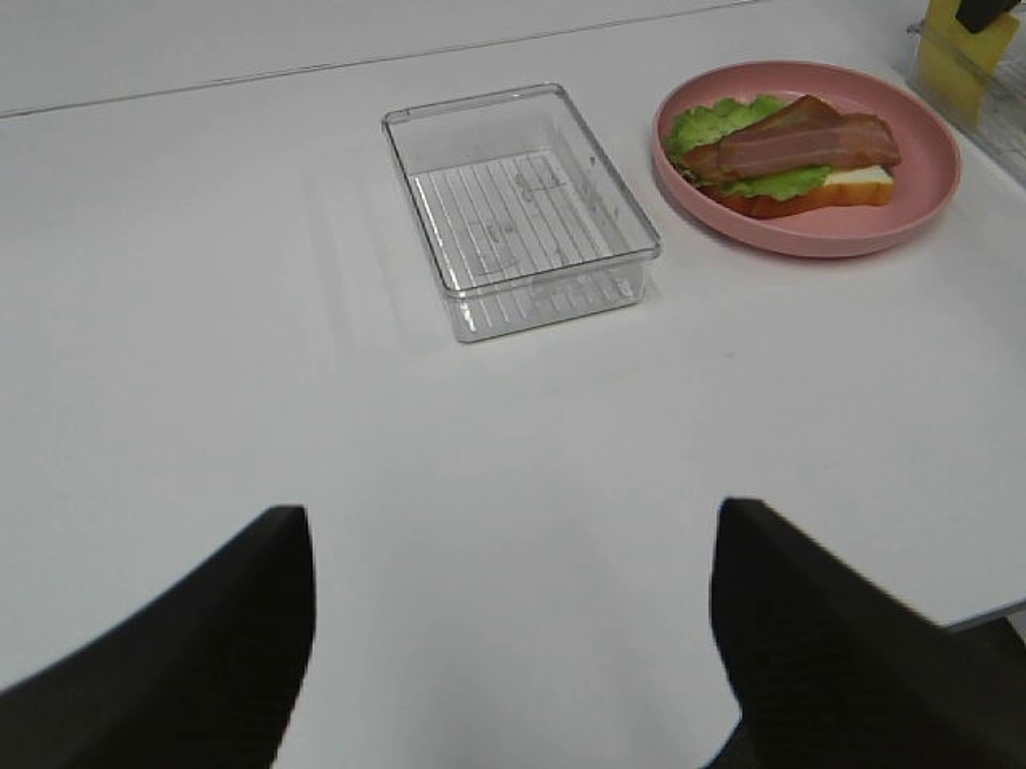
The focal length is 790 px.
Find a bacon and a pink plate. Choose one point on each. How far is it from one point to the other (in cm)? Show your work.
Bacon: pixel (807, 135), depth ~ 54.7 cm
Pink plate: pixel (853, 231), depth ~ 53.5 cm
Difference in the image plane ~ 7.3 cm
Depth difference = 54.7 - 53.5 = 1.2 cm
Distance = sqrt(difference in the image plane**2 + depth difference**2) = sqrt(7.3**2 + 1.2**2) = 7.4 cm
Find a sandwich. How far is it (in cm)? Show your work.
Pixel: (771, 159)
Edge pixels: (667, 156), (900, 156)
Apparent span = 900 - 667 = 233 px
True span ~ 15.9 cm
Distance from the camera = focal length * true span / apparent span = 790 * 15.9 / 233 = 53.9 cm
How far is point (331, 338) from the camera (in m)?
0.481
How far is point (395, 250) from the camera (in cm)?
53.3
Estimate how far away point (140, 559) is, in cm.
38.7
